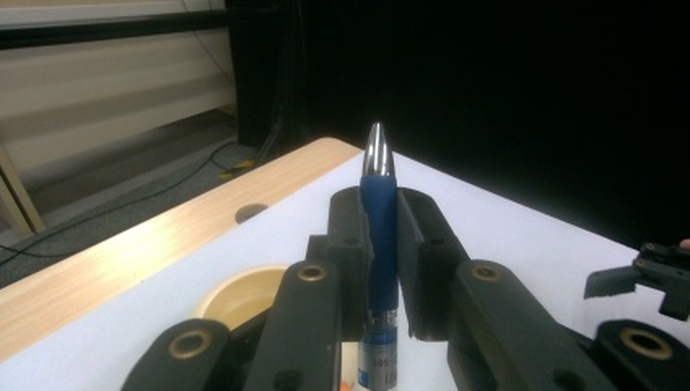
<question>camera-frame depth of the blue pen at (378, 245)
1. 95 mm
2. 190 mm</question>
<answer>1</answer>
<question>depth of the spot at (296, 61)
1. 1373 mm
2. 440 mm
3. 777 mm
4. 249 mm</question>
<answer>1</answer>
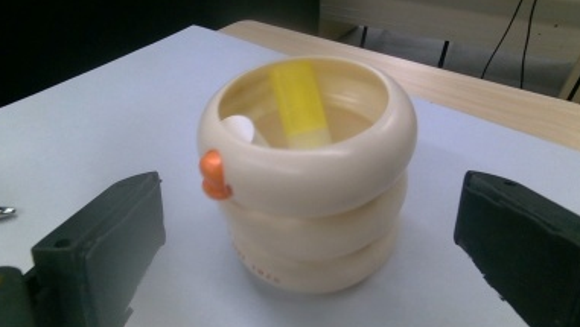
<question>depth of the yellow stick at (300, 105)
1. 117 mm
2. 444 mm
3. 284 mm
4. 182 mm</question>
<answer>4</answer>
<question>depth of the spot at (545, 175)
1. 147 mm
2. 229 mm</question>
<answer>2</answer>
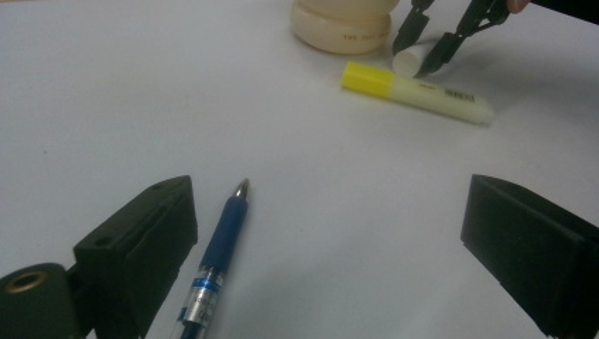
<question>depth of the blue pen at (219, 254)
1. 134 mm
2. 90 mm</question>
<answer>1</answer>
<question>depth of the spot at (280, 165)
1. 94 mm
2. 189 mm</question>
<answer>2</answer>
